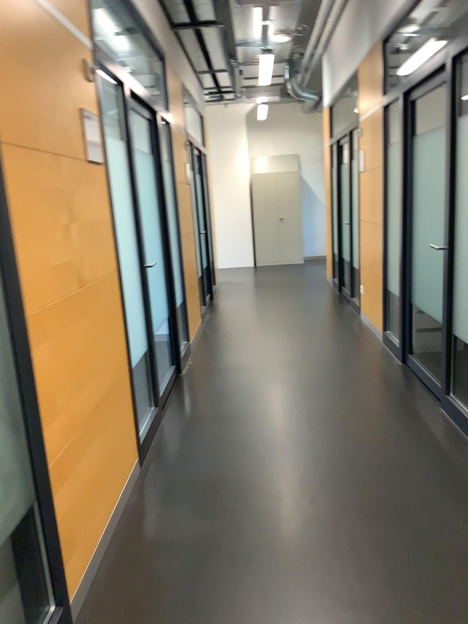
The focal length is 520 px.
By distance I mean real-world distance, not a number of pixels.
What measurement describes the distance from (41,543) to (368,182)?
4.13 metres

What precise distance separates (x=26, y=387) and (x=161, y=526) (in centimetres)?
106

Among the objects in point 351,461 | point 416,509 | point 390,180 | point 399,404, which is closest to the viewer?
point 416,509

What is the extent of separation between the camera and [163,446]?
305cm

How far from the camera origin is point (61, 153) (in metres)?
1.92

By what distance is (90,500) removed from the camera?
2.04m

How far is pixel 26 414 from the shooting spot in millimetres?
1565

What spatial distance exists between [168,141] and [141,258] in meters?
1.43

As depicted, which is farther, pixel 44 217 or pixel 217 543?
pixel 217 543

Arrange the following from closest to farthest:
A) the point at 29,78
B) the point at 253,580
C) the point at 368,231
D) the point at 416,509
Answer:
the point at 29,78 → the point at 253,580 → the point at 416,509 → the point at 368,231

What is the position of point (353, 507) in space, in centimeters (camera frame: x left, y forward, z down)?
(-53, 232, 88)

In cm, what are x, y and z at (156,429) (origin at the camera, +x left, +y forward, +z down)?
(49, 326, 74)

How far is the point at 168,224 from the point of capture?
4199 mm

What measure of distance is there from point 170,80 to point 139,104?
1382 mm

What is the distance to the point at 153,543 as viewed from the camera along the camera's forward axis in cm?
217

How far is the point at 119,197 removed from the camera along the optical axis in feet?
9.14

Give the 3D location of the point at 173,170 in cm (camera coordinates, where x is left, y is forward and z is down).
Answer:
(53, 449, -120)

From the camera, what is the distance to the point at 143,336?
318 cm

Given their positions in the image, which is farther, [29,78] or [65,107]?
[65,107]

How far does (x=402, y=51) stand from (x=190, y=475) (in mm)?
3285

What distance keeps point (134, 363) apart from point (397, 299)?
2.68 m

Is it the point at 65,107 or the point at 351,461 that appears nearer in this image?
the point at 65,107

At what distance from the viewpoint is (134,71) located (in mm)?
3408
